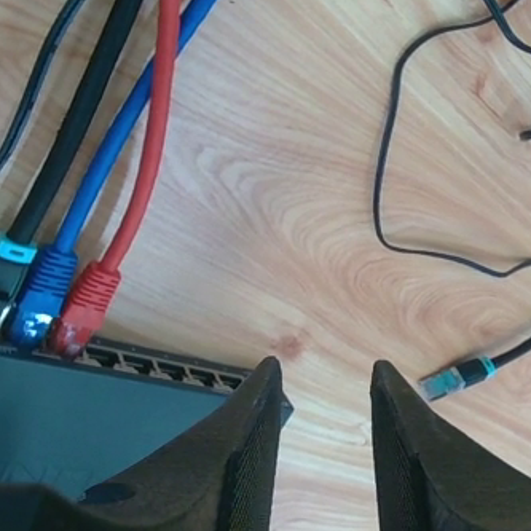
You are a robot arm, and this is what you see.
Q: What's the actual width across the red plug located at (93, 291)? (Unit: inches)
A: 0.5
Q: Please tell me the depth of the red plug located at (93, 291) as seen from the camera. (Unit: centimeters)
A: 20.7
